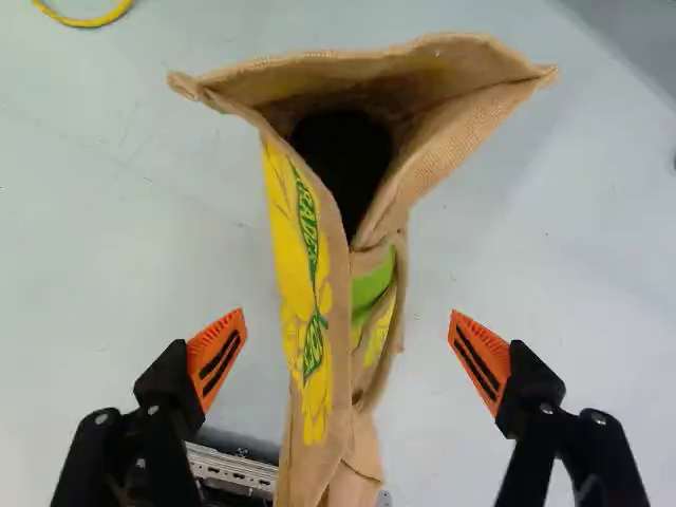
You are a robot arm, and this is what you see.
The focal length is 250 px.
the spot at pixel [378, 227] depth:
18.5 centimeters
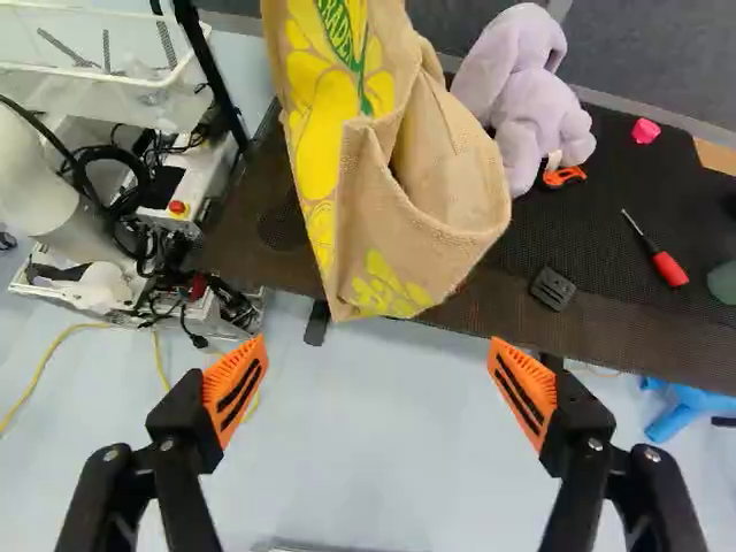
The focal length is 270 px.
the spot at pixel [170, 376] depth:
95.0 centimeters
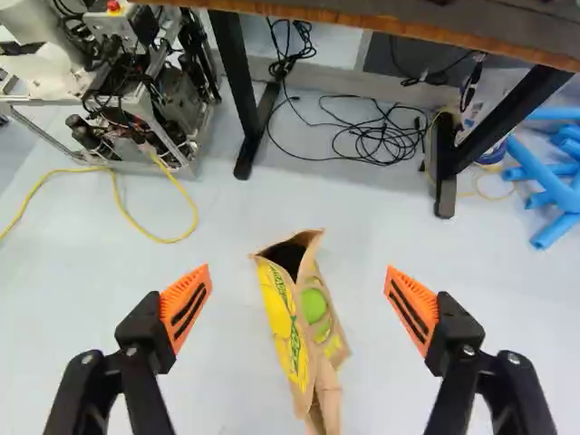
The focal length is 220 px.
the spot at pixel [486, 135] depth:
71.0 centimeters
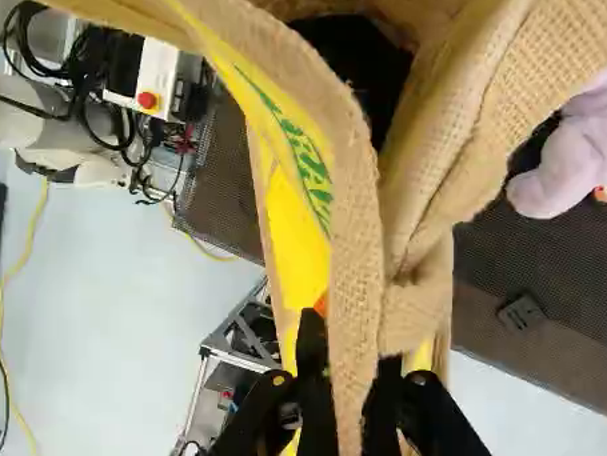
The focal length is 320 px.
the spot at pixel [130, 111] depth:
73.9 centimeters
